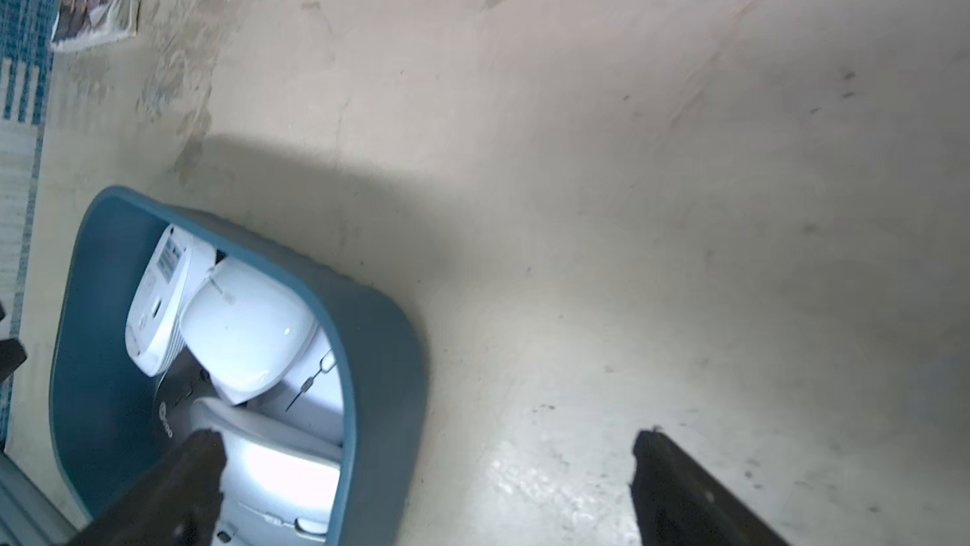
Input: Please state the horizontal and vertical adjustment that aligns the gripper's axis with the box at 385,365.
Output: left 1.7 cm, down 3.9 cm
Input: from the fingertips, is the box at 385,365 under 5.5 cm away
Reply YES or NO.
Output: NO
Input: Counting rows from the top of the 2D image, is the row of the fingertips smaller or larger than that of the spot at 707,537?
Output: smaller
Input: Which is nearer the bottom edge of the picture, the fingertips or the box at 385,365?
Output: the fingertips
